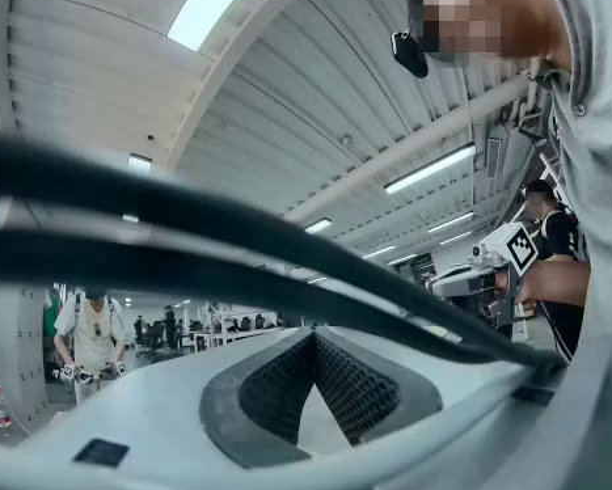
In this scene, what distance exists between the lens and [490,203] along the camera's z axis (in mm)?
3578

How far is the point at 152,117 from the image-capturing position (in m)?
1.23

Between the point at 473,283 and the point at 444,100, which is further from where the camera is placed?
the point at 444,100

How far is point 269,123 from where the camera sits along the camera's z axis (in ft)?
5.22

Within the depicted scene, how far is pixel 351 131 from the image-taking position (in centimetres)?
181.7

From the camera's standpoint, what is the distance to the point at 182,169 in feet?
6.23

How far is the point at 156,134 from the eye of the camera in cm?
139.0

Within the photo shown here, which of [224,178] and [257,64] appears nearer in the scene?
[257,64]

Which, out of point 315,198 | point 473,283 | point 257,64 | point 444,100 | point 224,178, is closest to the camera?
point 473,283

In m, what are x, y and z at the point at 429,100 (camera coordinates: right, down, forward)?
(1.214, -1.414, 1.462)

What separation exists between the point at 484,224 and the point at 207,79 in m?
5.94

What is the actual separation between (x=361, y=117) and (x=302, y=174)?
3.258 feet

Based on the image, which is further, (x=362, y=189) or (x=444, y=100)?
(x=362, y=189)

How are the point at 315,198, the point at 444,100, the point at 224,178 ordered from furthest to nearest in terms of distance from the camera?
the point at 315,198, the point at 224,178, the point at 444,100

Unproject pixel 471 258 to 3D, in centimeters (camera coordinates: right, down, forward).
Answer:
(29.4, 2.9, 29.3)

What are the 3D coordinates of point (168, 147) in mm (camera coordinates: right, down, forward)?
(-1340, -923, 1567)

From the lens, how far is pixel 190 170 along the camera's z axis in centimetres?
194.6

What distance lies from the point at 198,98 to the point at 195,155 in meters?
0.78

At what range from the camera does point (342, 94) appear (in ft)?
4.62

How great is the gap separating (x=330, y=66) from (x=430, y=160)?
6.507 ft

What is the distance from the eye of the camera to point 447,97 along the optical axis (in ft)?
4.65

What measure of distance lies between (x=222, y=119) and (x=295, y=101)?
655 mm

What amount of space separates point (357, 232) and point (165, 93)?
153.59 inches
